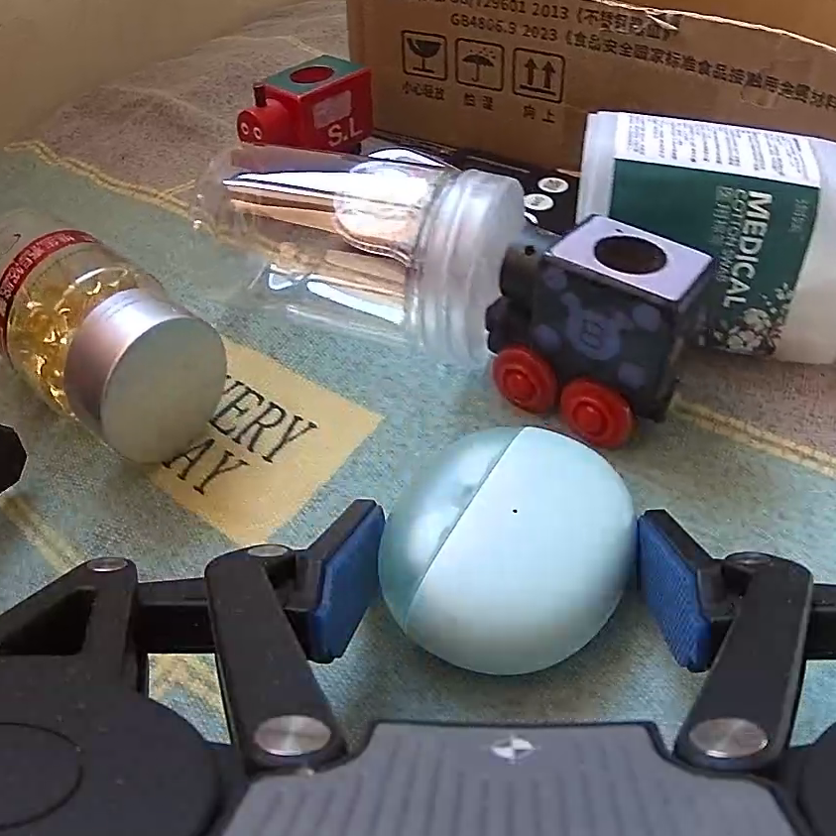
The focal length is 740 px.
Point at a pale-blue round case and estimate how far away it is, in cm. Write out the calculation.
Pixel: (507, 548)
Edges: (409, 486), (611, 616)
Apparent size = √((611 - 409)² + (616 - 486)²) = 240 px
True size ≈ 4.4 cm
Distance = focal length · true size / apparent size = 740 · 4.4 / 240 = 13.6 cm
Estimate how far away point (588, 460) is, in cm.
14.1
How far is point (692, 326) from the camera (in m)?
0.170
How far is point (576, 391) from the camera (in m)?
0.185
